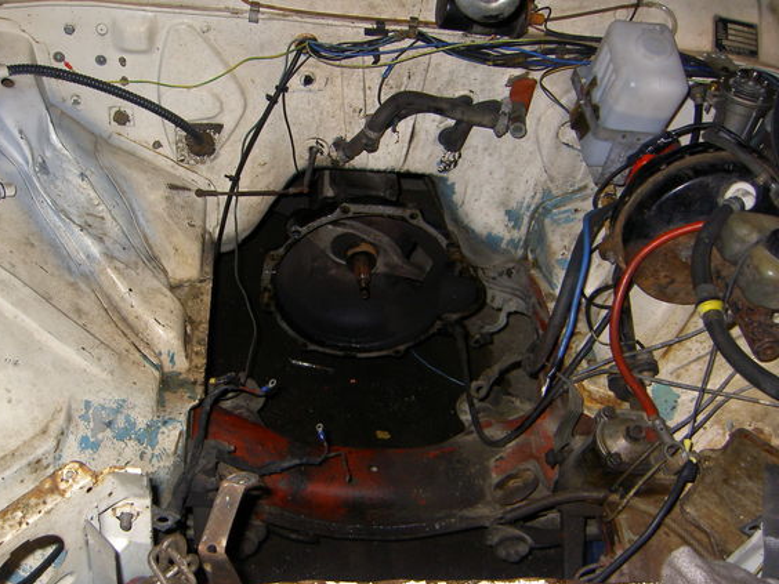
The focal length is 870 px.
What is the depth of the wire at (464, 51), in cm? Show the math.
Endpoints: (295, 48), (528, 53)
True size: about 33.1 cm
Size in pixels = sqrt((528 - 295)^2 + (53 - 48)^2) = 233 px
Depth = focal length * true size / size in pixels = 870 * 33.1 / 233 = 123.6 cm
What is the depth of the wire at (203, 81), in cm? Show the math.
Endpoints: (111, 81), (286, 54)
True size: about 25.8 cm
Size in pixels = sqrt((286 - 111)^2 + (81 - 54)^2) = 177 px
Depth = focal length * true size / size in pixels = 870 * 25.8 / 177 = 126.8 cm
